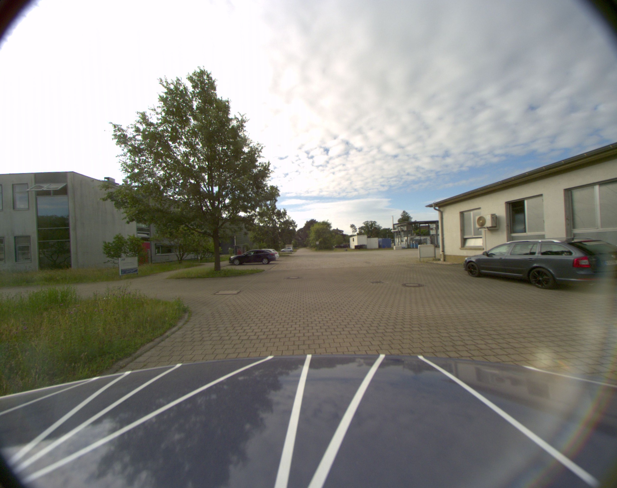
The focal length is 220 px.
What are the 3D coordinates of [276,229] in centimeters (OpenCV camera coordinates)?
(-599, -304, 3956)

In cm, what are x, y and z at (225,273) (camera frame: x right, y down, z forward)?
(-509, 162, 1312)

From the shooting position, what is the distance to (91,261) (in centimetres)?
1769

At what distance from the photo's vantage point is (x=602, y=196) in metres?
7.19

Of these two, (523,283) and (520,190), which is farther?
(520,190)

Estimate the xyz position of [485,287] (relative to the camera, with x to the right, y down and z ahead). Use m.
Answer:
(6.61, 1.55, 8.15)

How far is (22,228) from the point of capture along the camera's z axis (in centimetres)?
1655

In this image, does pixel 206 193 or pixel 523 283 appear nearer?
pixel 523 283

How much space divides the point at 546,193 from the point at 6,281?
27355 millimetres

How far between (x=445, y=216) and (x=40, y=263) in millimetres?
30226

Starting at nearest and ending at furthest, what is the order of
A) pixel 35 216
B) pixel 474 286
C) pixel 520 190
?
pixel 474 286, pixel 520 190, pixel 35 216

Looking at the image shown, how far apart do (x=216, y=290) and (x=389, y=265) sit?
13.2 metres

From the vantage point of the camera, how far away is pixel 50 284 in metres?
11.9

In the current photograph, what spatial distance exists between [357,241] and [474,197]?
4326 cm

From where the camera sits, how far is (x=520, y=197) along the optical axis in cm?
978

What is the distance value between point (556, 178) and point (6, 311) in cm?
1737

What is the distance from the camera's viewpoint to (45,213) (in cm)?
1715

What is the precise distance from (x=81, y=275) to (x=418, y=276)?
1990cm

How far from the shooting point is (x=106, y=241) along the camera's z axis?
19190 millimetres

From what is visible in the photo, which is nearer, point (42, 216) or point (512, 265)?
point (512, 265)

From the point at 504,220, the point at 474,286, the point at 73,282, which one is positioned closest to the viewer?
the point at 474,286

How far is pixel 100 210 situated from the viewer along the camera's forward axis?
18.7 metres

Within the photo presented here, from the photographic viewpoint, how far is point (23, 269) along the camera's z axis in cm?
1655
